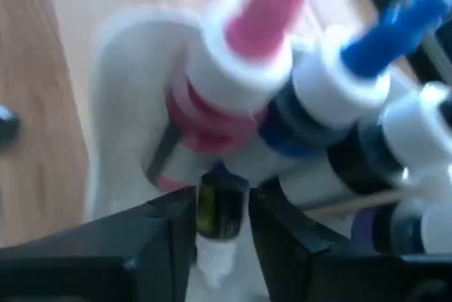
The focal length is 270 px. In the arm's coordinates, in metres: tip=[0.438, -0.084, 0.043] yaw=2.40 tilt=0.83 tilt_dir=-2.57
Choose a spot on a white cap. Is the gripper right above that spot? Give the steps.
White cap: at (216, 252)
Where the gripper would land: (226, 197)
Gap right in the image ≈ 0.003 m
Gap up in the image ≈ -0.019 m
Image right, in the arm's axes = (cos(yaw), sin(yaw)) = (cos(2.40), sin(2.40)) = (-0.737, 0.675)
Image up, in the arm's axes = (-sin(yaw), cos(yaw)) = (-0.675, -0.737)
Move = gap right · image right + gap up · image up = 0.003 · (-0.737, 0.675) + (-0.019) · (-0.675, -0.737) = (0.011, 0.016) m
Goal = tip + move = (0.438, -0.084) + (0.011, 0.016) = (0.449, -0.068) m
Distance to move = √(0.011² + 0.016²) = 0.019 m
Lined up (within 0.02 m)? 0.019 < 0.02, so yes
